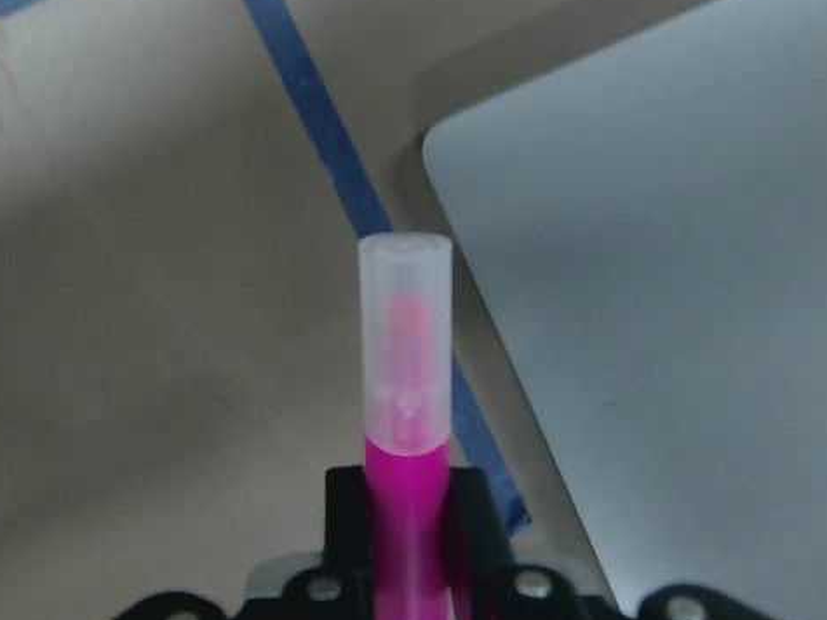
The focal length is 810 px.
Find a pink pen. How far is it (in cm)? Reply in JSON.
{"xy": [404, 267], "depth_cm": 14.2}
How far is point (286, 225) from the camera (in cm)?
22.9
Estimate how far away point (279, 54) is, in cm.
22.1
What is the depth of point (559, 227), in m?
0.221
